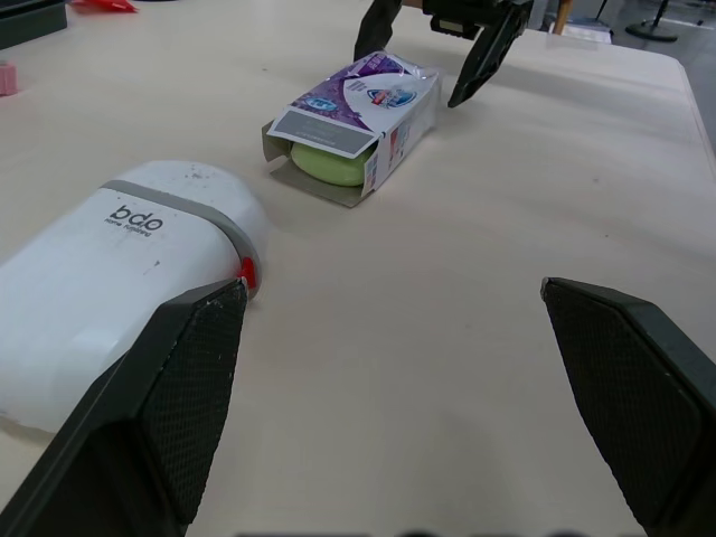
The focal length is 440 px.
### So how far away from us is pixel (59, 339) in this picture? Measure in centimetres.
Approx. 11 cm.

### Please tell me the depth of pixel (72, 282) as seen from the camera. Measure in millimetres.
Approx. 127 mm.

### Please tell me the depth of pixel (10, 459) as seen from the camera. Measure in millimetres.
Approx. 130 mm.

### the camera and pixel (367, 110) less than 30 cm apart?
Yes.

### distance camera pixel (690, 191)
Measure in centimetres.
Approx. 29 cm.

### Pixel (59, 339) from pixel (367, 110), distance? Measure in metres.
Approx. 0.19 m.

